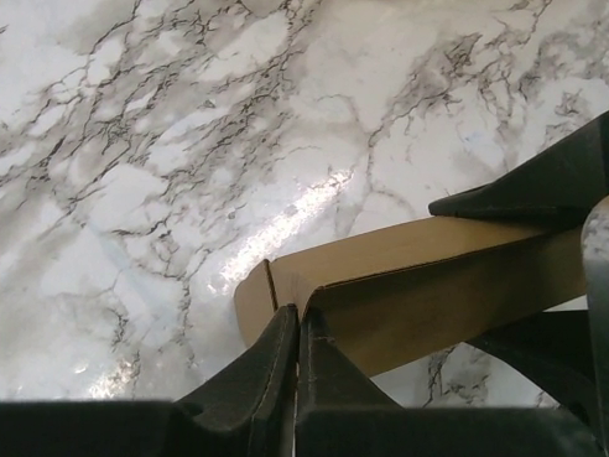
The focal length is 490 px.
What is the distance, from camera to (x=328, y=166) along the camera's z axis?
0.972ft

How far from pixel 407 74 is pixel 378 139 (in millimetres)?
57

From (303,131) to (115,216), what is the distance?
119 millimetres

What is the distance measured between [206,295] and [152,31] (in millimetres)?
164

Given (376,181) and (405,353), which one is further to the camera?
(376,181)

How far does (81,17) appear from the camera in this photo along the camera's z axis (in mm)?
293

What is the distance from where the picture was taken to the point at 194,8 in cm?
31.2

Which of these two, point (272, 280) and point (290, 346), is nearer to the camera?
point (290, 346)

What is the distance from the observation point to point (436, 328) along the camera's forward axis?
0.582 ft

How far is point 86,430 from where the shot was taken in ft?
0.105

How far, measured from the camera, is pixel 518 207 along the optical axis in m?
0.154

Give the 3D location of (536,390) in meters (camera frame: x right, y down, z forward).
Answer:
(0.139, 0.097, 0.279)

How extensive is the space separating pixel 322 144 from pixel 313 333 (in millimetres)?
200

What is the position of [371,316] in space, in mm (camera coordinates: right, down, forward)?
(24, 31, 169)

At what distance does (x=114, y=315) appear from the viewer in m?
0.244

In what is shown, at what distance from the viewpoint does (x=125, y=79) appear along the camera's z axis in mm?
286

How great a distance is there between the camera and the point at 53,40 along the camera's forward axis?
0.285m

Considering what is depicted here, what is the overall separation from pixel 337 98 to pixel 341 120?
16 millimetres

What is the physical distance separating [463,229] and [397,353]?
5.0 centimetres

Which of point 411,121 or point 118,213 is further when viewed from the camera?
point 411,121

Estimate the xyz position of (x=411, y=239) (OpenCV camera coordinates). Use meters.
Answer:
(0.038, 0.004, 0.169)

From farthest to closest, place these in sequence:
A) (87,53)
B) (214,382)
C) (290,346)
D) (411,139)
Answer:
(411,139)
(87,53)
(290,346)
(214,382)

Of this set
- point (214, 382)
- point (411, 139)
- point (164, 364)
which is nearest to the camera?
point (214, 382)
